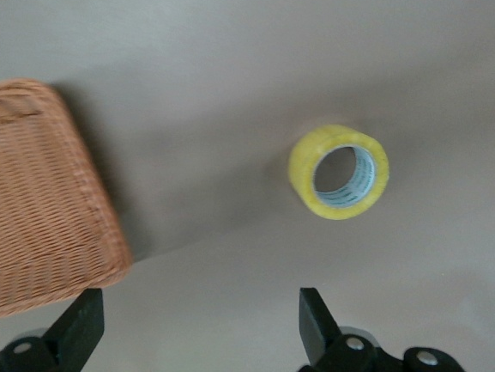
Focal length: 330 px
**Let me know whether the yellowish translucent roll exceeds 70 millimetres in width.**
yep

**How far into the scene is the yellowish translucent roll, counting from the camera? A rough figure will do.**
415 millimetres

